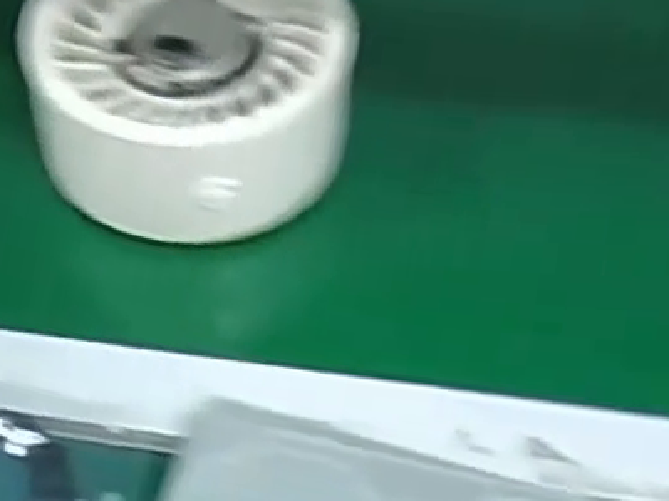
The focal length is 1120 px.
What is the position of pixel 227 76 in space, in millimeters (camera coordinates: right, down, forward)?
(-47, -75, 489)

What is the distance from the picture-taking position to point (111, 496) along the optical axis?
1.371 feet

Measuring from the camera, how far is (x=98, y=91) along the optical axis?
1.557 ft

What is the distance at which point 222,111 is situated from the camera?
0.48 m

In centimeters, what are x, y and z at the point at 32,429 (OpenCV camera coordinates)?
(-12.0, 7.1, 42.9)

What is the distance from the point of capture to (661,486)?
1.447ft

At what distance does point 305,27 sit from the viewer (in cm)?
50.1

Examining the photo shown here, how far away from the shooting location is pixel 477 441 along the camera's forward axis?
45.0 centimetres

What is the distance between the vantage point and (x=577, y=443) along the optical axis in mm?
458

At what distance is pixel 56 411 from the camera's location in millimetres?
436

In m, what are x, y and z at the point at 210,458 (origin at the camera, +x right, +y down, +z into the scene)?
(-0.045, 0.076, 0.402)

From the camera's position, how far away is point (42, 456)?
0.43 m
